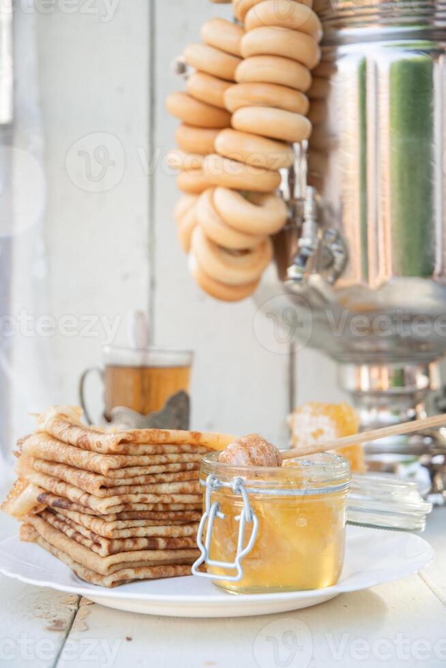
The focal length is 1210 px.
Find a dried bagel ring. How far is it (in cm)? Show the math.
Position in the image: (265, 97)
Edges: (224, 94), (307, 100)
Size in pixels = √((307 − 224)² + (100 − 94)²) = 83 px
Actual size ≈ 6.4 cm
Distance from the camera = focal length × actual size / size in pixels = 1210 × 6.4 / 83 = 93.3 cm
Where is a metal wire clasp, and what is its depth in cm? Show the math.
Position in the image: (211, 519)
Edges: (220, 579), (234, 478)
Size in pixels = √((234 − 220)² + (579 − 478)²) = 102 px
Actual size ≈ 5.5 cm
Distance from the camera = focal length × actual size / size in pixels = 1210 × 5.5 / 102 = 65.2 cm
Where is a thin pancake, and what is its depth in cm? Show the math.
Position in the image: (120, 440)
Edges: (38, 425), (226, 446)
Size in pixels = √((226 − 38)² + (446 − 425)²) = 189 px
Actual size ≈ 11.2 cm
Distance from the camera = focal length × actual size / size in pixels = 1210 × 11.2 / 189 = 71.7 cm
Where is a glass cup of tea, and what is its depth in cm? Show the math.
Position in the image: (140, 378)
Edges: (79, 392), (191, 367)
Size in pixels = √((191 − 79)² + (392 − 367)²) = 115 px
Actual size ≈ 9.7 cm
Distance from the camera = focal length × actual size / size in pixels = 1210 × 9.7 / 115 = 102.1 cm
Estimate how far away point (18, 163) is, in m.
1.218
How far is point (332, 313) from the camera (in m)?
0.976
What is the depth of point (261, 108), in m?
0.927
